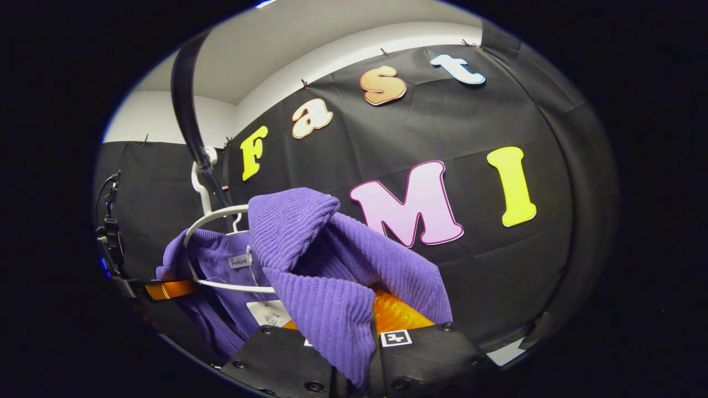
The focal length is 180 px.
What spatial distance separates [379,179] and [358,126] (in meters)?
0.249

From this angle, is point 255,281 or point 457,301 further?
point 457,301

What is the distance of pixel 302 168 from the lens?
700 millimetres

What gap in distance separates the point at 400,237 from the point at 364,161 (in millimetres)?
306

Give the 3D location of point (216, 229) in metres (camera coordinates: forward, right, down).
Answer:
(0.821, -0.839, 0.179)

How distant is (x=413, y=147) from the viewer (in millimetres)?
521

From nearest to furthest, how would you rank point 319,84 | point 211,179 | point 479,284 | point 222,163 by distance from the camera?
1. point 211,179
2. point 479,284
3. point 319,84
4. point 222,163

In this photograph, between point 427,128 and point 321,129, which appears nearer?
point 427,128

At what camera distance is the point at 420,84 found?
50.8 cm

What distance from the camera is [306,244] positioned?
8.5 centimetres

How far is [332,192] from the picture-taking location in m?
0.632

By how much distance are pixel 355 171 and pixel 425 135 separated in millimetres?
274

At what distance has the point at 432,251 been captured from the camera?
482mm

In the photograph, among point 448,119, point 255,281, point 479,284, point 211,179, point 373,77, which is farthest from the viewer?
point 373,77

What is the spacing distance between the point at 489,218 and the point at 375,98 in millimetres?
632

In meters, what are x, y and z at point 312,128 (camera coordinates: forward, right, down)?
(0.696, -0.187, -0.372)

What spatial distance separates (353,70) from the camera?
24.55 inches

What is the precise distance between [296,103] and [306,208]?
0.927m

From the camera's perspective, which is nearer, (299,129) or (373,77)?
(373,77)

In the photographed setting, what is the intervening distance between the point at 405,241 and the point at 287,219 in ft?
1.574

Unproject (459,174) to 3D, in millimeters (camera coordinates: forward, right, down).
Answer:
(458, 311, -97)

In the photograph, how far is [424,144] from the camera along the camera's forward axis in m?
0.507

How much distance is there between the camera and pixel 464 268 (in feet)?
1.426
